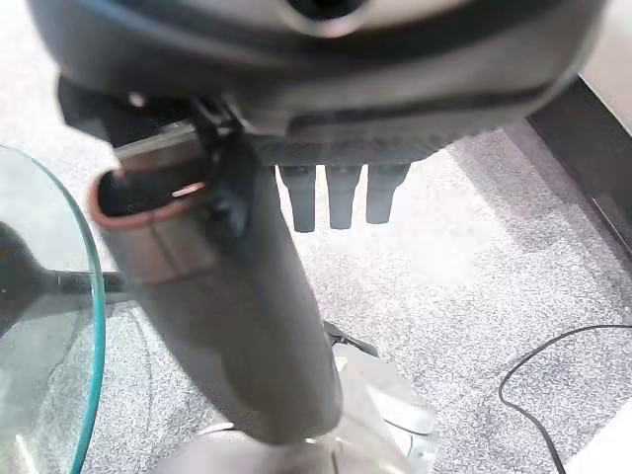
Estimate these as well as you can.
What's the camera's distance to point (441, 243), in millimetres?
Close to 573 millimeters.
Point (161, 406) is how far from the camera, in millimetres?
Roughly 558 millimeters.
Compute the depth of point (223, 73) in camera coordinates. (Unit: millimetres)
44 millimeters, roughly.
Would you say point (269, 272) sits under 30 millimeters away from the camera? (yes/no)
no
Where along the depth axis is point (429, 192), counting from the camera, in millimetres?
About 595 millimeters.
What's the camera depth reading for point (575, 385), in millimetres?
Close to 518 millimeters.
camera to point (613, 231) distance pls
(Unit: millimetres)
About 553 millimeters from the camera.
